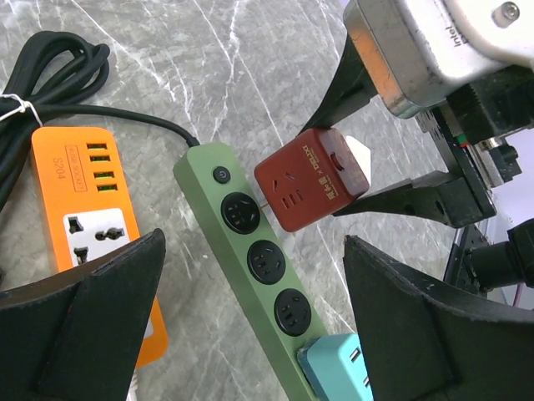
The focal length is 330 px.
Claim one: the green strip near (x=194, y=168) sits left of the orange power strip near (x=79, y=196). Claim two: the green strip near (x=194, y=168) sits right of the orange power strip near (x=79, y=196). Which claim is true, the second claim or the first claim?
the second claim
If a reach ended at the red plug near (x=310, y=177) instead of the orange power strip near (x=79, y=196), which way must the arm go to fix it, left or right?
left
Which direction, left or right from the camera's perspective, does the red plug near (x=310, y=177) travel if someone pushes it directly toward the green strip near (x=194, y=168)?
left
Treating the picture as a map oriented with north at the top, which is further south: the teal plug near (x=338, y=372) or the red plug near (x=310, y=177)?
the teal plug
